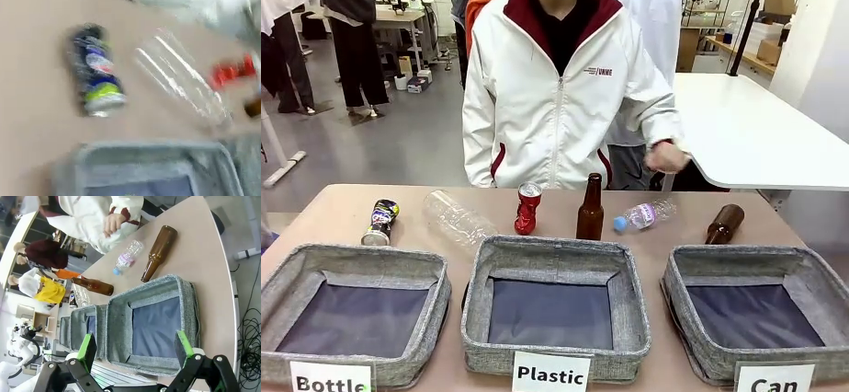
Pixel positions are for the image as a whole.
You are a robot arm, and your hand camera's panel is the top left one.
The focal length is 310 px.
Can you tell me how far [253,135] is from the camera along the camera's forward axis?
0.51 meters

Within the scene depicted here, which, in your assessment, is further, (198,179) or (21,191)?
(198,179)

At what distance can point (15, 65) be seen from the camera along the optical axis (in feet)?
1.35

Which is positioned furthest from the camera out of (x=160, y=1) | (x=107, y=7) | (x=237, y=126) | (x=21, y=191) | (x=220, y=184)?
(x=160, y=1)

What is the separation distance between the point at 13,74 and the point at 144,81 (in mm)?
237

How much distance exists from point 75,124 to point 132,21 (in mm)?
282

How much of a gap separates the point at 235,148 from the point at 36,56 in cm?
37.0

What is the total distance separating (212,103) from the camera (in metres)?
0.66

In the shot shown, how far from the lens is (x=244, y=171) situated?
19.71 inches

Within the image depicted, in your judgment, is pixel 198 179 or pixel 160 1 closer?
pixel 198 179

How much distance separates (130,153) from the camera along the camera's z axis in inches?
14.77

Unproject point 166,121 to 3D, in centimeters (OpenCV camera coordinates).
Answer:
(6.2, 4.1, 53.9)

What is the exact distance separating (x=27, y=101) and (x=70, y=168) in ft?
0.45

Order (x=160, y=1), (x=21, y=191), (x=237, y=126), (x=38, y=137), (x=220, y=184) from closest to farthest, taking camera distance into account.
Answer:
(x=21, y=191)
(x=38, y=137)
(x=220, y=184)
(x=237, y=126)
(x=160, y=1)

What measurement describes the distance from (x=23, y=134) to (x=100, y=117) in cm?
12.5

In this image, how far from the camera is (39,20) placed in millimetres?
474

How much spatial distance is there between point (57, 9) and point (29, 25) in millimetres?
69

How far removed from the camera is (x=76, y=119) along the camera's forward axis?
16.99 inches

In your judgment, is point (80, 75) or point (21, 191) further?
point (80, 75)

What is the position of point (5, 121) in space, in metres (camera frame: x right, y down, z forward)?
(-0.156, 0.028, 0.366)

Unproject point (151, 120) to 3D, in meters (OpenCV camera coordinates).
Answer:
(0.035, 0.038, 0.519)

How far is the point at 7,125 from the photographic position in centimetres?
36.6

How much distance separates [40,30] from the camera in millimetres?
466
